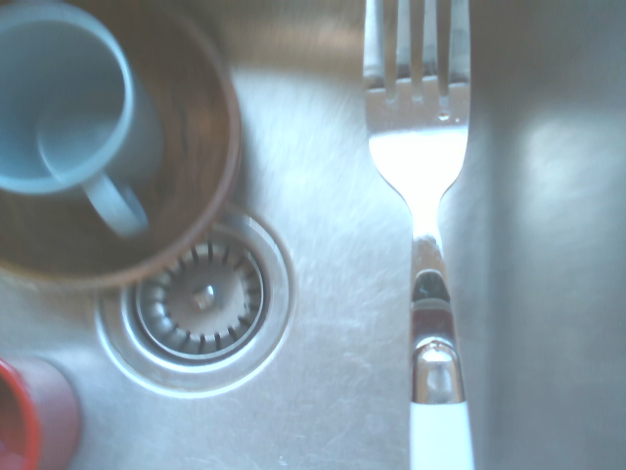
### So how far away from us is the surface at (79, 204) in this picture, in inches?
Estimated at 13.5in.

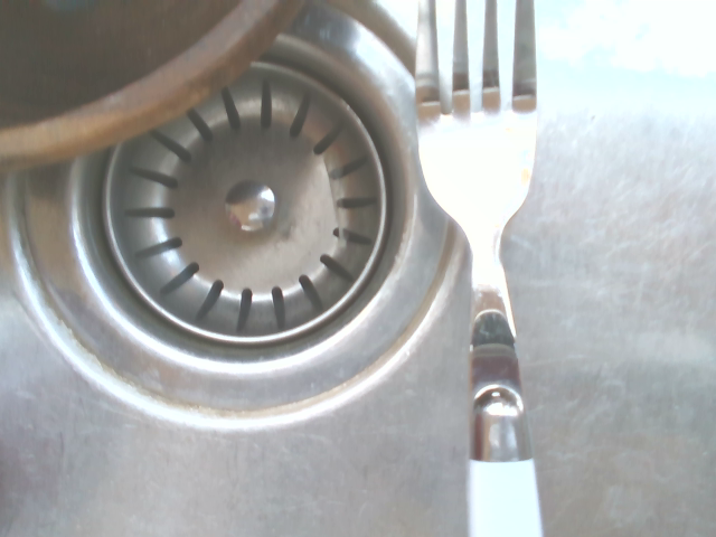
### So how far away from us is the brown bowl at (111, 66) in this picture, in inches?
Estimated at 6.1in.

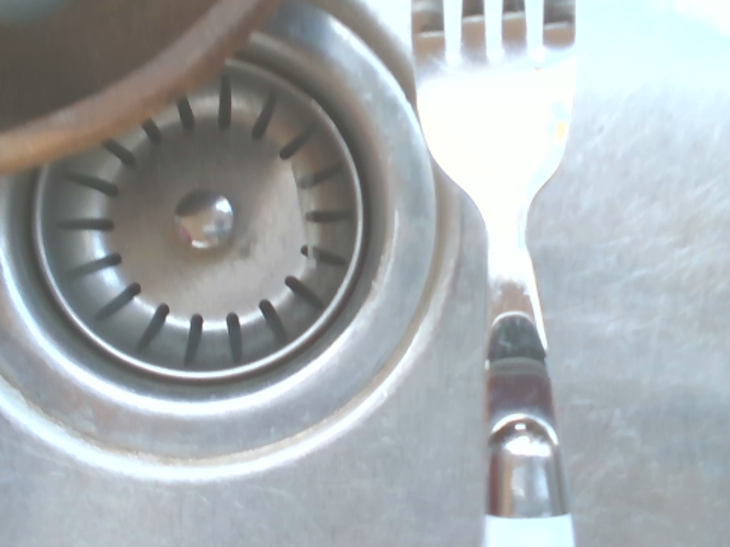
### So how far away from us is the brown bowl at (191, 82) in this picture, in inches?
Estimated at 5.9in.

